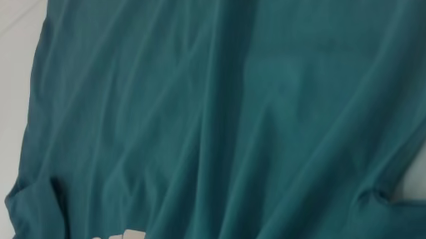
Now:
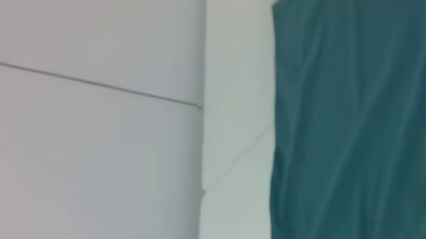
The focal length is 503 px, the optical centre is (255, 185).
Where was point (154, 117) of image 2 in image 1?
out of view
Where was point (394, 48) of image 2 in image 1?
out of view
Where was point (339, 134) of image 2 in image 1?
[104, 12]
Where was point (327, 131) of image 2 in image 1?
[94, 7]
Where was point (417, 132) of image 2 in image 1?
[163, 19]
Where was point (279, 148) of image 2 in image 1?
[49, 19]
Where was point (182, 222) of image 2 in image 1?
out of view
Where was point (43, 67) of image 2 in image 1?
out of view
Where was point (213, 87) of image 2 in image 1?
out of view
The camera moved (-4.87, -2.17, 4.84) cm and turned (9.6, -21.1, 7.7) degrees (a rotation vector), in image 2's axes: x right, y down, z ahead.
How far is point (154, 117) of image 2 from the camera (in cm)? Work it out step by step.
In image 1: out of view, so can't triangulate
Estimated depth ≈ 95.4 cm
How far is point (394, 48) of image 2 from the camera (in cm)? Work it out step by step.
In image 1: out of view, so can't triangulate
Estimated depth ≈ 40.1 cm
